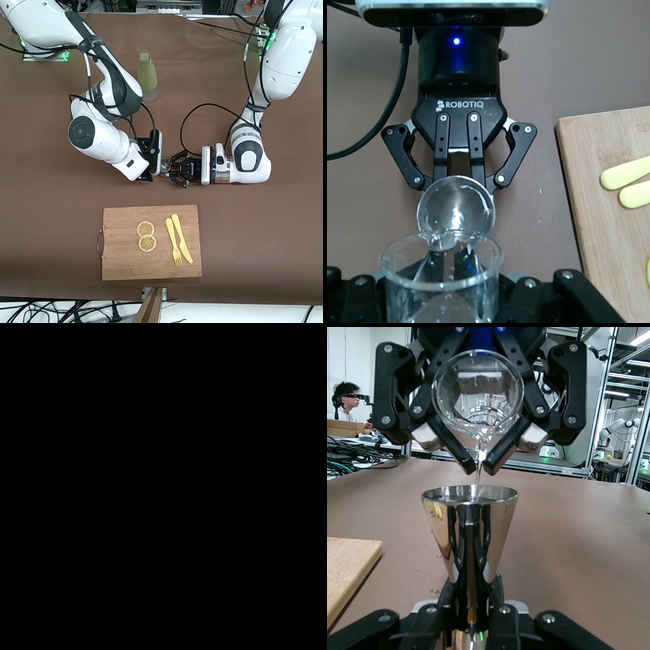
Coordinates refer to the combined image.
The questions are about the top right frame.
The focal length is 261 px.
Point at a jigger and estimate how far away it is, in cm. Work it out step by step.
Position in the image: (456, 212)
Endpoints: (418, 204), (494, 205)
Size in the image = sqrt((494 - 418)^2 + (205 - 204)^2) = 76 px
Actual size: about 5.2 cm
Depth = focal length * actual size / size in the image = 261 * 5.2 / 76 = 17.9 cm
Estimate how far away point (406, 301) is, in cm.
9.1
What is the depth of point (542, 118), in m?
0.327
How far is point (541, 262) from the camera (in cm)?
28.2
